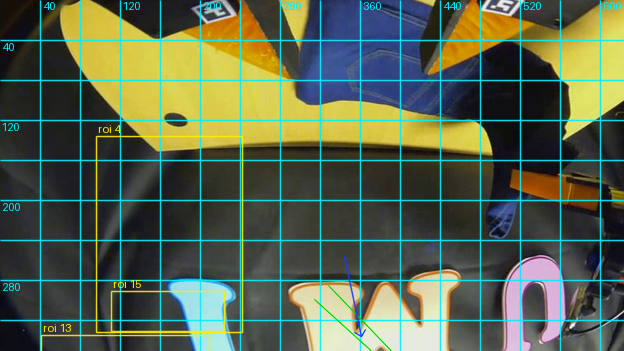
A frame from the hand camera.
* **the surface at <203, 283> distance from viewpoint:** 463 mm
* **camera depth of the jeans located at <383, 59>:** 305 mm
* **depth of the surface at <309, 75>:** 341 mm
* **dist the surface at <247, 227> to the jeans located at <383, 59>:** 433 mm
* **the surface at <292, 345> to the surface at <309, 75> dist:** 570 mm
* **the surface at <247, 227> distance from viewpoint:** 513 mm
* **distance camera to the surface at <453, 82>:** 326 mm
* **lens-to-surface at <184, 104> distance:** 435 mm
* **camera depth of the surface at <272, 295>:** 460 mm
